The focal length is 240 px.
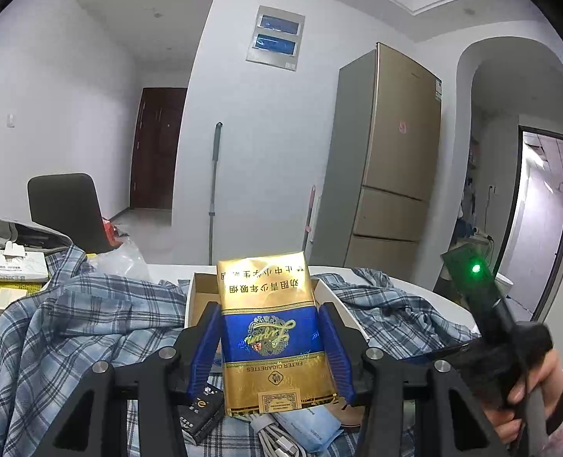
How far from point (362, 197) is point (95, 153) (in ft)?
9.47

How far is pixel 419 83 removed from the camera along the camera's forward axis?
1005 millimetres

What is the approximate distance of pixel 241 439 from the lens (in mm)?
157

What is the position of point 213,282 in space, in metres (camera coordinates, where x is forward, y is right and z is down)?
(0.394, -0.118, 0.093)

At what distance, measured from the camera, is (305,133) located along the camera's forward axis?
4.767 feet

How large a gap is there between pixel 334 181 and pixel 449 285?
1.32m

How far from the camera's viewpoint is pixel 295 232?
1.61m

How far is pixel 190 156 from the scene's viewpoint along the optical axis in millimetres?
1308

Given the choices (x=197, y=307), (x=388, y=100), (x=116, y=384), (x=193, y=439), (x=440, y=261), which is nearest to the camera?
(x=116, y=384)

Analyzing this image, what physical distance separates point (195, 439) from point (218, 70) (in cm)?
161.0

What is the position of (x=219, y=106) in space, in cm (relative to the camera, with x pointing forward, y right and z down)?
(127.0, -36.5, -74.6)

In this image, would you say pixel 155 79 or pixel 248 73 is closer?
pixel 248 73

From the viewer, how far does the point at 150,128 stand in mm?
3328

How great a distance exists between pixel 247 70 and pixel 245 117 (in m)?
0.33

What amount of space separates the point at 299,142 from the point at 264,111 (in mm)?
298

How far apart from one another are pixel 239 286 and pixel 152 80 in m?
4.49

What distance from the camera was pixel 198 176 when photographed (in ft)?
4.43

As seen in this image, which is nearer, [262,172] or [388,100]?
[388,100]

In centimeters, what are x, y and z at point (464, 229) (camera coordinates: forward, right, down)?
(150.3, 147.4, -2.5)

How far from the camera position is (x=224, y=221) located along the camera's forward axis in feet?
4.80

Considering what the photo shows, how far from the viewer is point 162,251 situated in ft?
7.49

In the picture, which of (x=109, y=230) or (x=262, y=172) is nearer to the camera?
(x=262, y=172)

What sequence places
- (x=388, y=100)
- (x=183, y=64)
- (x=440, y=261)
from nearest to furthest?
(x=388, y=100) → (x=440, y=261) → (x=183, y=64)
